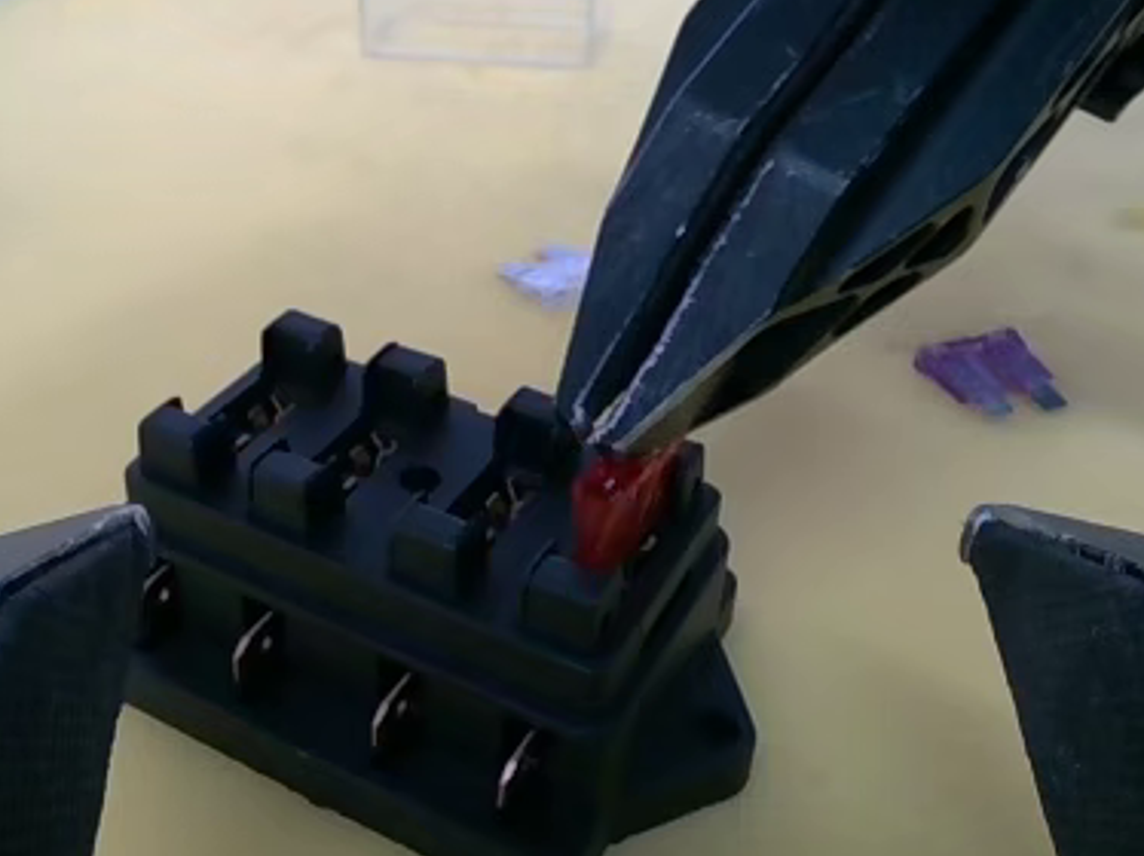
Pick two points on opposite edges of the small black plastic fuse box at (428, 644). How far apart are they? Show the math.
Real size: about 5.1 cm
Endpoints: (368, 825), (512, 396)
Size in the image = sqrt((512 - 368)^2 + (825 - 396)^2) = 453 px
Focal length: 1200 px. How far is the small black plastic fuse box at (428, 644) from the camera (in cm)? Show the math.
Depth = focal length * real size / size in the image = 1200 * 5.1 / 453 = 13.5 cm
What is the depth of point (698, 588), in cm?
13.7
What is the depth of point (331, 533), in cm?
13.7
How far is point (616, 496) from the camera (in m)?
0.120
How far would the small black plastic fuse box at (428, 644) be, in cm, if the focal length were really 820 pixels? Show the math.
Depth = focal length * real size / size in the image = 820 * 5.1 / 453 = 9.2 cm
